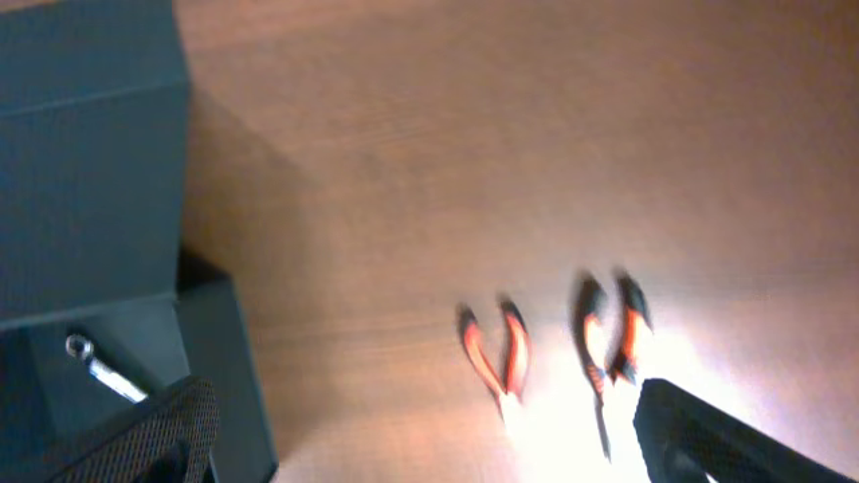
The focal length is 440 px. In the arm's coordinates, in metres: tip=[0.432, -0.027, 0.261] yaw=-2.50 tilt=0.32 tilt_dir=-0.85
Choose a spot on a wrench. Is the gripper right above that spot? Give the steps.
Wrench: at (104, 373)
Spot straight below the gripper: (436, 248)
Offset right in the picture ≈ -0.287 m
Offset up in the picture ≈ -0.112 m
Picture right, in the arm's axes = (cos(yaw), sin(yaw)) = (cos(-2.50), sin(-2.50)) = (-0.801, -0.598)
Picture up, in the arm's axes = (-sin(yaw), cos(yaw)) = (0.598, -0.801)
Move = offset right * picture right + offset up * picture up = -0.287 * (-0.801, -0.598) + (-0.112) * (0.598, -0.801) = (0.163, 0.261) m
Target = tip + move = (0.432, -0.027) + (0.163, 0.261) = (0.595, 0.234) m
Length of the move = sqrt(0.163^2 + 0.261^2) = 0.308 m
Lined up (within 0.02 m)? 0.308 >= 0.02, so no
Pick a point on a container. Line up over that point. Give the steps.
Container: at (81, 201)
Spot straight below the gripper: (436, 248)
Offset right in the picture ≈ -0.268 m
Offset up in the picture ≈ 0.038 m
Picture right, in the arm's axes = (cos(yaw), sin(yaw)) = (cos(-2.50), sin(-2.50)) = (-0.801, -0.598)
Picture up, in the arm's axes = (-sin(yaw), cos(yaw)) = (0.598, -0.801)
Move = offset right * picture right + offset up * picture up = -0.268 * (-0.801, -0.598) + 0.038 * (0.598, -0.801) = (0.237, 0.130) m
Target = tip + move = (0.432, -0.027) + (0.237, 0.130) = (0.669, 0.103) m
Length of the move = sqrt(0.237^2 + 0.130^2) = 0.270 m
Already lined up (within 0.02 m)? 0.270 >= 0.02, so no
